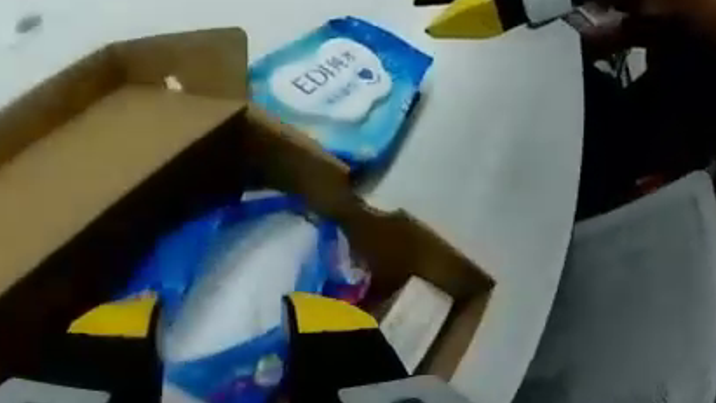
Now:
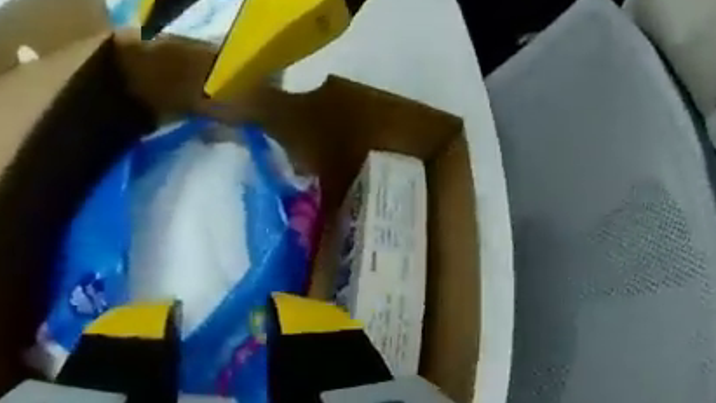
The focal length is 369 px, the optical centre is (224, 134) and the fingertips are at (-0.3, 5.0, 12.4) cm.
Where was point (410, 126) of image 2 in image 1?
[453, 269]
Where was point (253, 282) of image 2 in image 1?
[274, 338]
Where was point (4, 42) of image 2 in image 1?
[157, 65]
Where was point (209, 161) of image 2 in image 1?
[286, 234]
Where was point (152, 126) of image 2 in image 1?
[257, 184]
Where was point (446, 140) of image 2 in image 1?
[475, 292]
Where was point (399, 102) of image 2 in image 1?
[450, 249]
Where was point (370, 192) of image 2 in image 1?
[396, 306]
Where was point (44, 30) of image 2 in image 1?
[192, 75]
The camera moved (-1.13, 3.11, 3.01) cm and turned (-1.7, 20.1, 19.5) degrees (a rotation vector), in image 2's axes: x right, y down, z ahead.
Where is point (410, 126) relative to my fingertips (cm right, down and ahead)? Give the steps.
Match in image 1: (453, 269)
Lens distortion: too large to triangulate
Estimated depth ~ 13.6 cm
Right of the camera ~ 7.5 cm
Down from the camera ~ -0.3 cm
From the fingertips = (right, down, depth) - fingertips = (7.5, -0.3, 13.6) - (-0.3, 5.0, 12.4) = (7.8, -5.3, 1.2) cm
Between the fingers? no
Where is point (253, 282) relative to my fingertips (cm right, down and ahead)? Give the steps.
Match in image 1: (274, 338)
Lens distortion: too large to triangulate
Estimated depth ~ 12.4 cm
Right of the camera ~ 1.0 cm
Down from the camera ~ 5.3 cm
From the fingertips = (right, down, depth) - fingertips = (1.0, 5.3, 12.4) - (-0.3, 5.0, 12.4) = (1.3, 0.3, 0.0) cm
Between the fingers? yes
